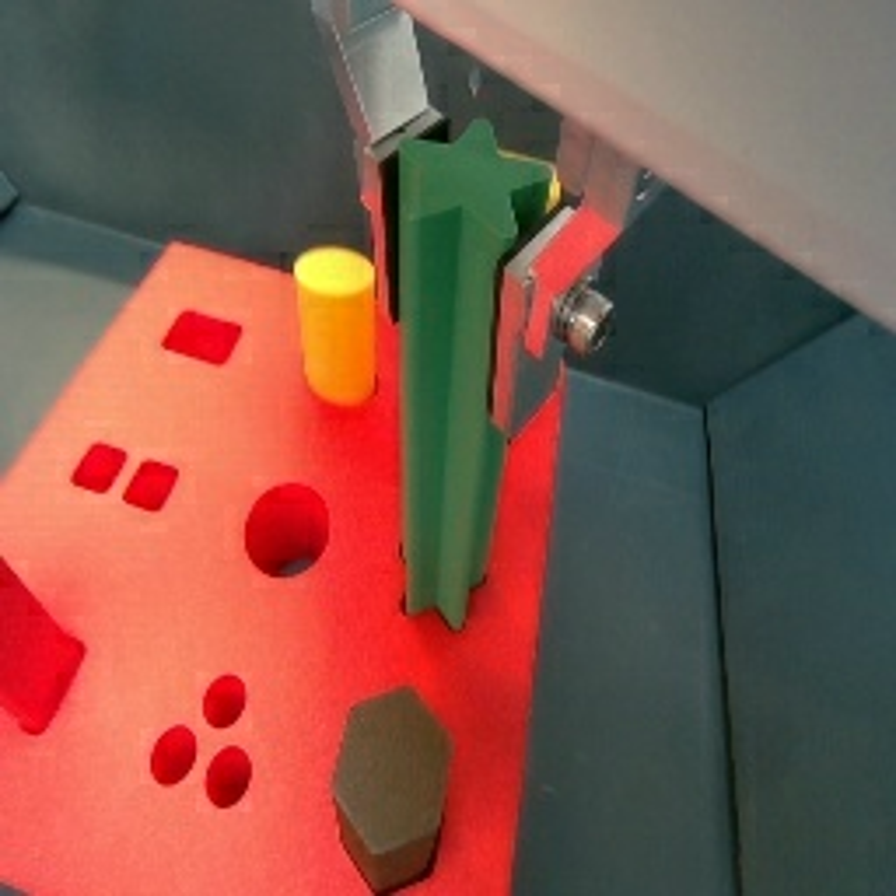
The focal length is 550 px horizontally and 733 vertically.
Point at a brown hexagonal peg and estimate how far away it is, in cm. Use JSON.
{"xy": [390, 782], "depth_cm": 14.3}
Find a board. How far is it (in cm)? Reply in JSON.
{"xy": [369, 635], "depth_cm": 21.4}
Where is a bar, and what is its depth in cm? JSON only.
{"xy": [449, 390], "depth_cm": 15.0}
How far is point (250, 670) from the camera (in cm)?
20.4
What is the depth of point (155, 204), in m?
0.374
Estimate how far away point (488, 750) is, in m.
0.198
